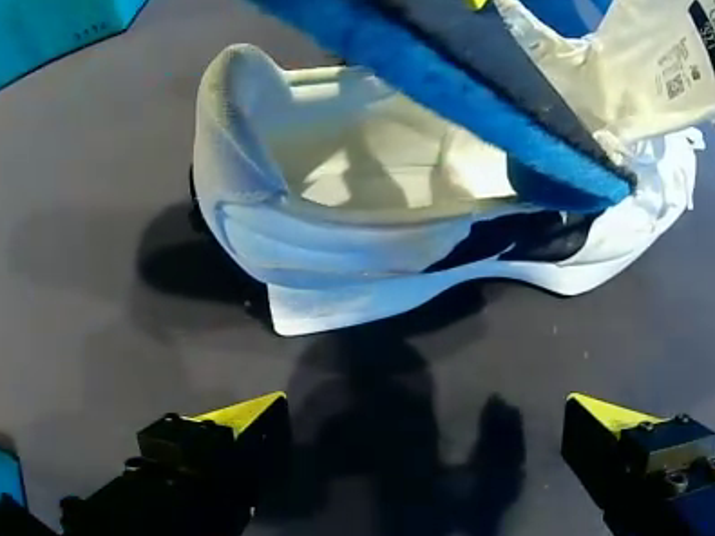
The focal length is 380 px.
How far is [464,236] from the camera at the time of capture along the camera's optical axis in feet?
0.43

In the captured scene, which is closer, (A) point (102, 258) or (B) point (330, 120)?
(B) point (330, 120)

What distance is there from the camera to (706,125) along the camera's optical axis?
257 mm

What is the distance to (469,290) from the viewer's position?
0.637 ft

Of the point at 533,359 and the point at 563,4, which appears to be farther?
the point at 563,4

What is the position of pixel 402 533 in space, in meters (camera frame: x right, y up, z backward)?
(0.015, -0.125, -0.148)

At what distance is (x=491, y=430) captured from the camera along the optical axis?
0.547 ft

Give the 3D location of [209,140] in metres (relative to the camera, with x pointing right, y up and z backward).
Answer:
(-0.045, 0.036, -0.103)

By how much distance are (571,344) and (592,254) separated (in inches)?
2.06

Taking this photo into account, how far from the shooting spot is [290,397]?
176mm

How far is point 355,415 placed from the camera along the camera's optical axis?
17.2 centimetres

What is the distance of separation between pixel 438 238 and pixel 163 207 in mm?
178

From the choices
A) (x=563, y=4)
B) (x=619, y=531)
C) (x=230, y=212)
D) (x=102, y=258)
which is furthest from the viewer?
(x=563, y=4)

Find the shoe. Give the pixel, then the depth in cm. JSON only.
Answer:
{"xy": [395, 172], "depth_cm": 18.3}

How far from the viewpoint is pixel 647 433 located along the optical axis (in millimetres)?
57

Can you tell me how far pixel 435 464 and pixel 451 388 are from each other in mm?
39

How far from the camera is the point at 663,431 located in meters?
0.06

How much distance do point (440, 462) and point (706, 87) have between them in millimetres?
192
